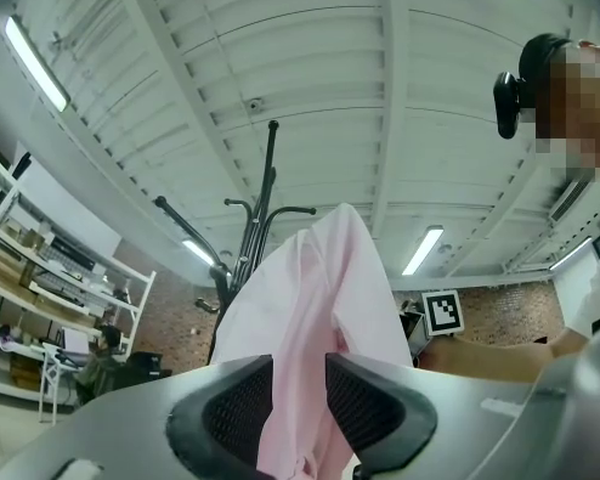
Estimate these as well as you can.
### Which object, point column 185, row 287 or the rack at column 265, row 188, has more distance to the camera?
point column 185, row 287

### camera-to-point column 142, row 301 minus camera-to-point column 322, row 237?
~1.56 meters

### Tell me how far into the scene point column 400, row 286 sits, measured from the camera.
~3.05 meters

